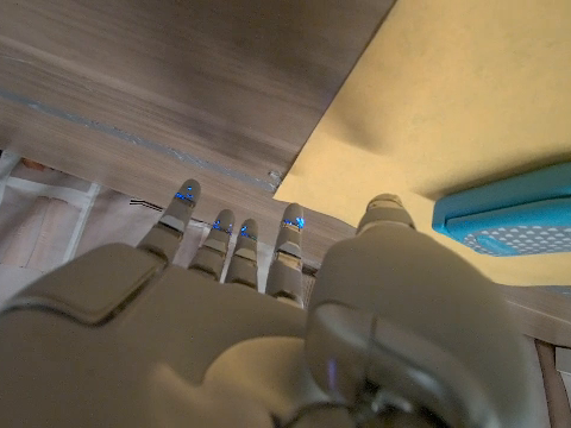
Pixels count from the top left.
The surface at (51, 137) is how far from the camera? I'd estimate 309mm.
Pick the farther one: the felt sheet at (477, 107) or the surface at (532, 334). I think the surface at (532, 334).
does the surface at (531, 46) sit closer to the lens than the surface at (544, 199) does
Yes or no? Yes.
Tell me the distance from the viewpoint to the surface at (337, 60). 127mm from the camera.
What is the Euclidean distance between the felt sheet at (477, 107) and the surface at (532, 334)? Roughly 625mm in a straight line.
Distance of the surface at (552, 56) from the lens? About 110mm.
